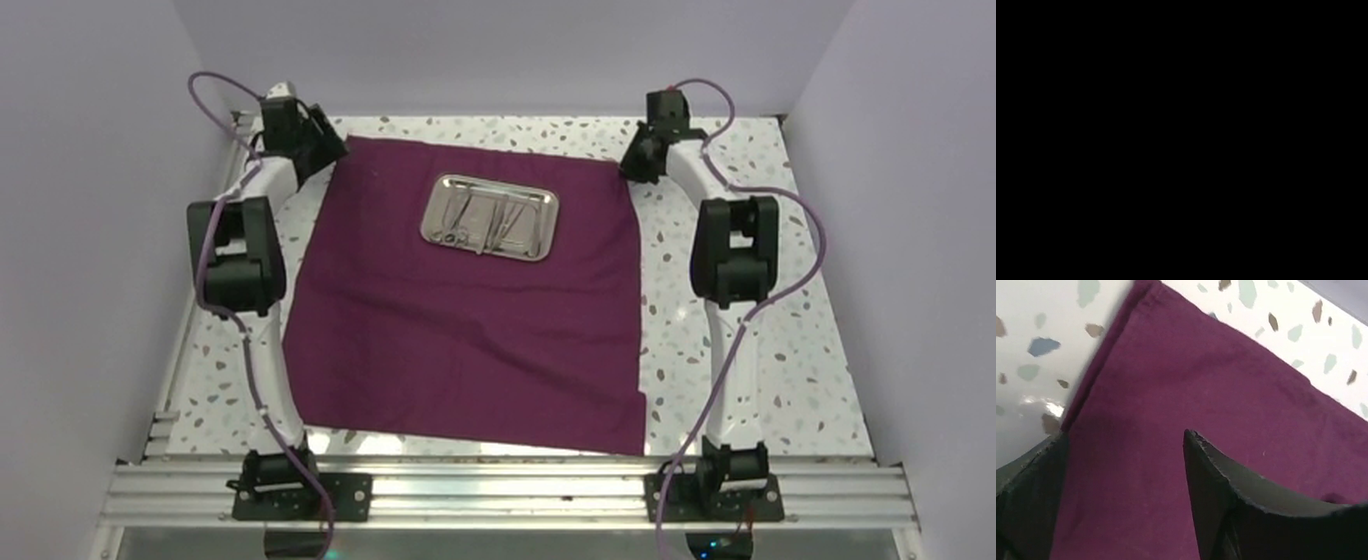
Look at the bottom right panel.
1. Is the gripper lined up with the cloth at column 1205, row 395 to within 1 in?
no
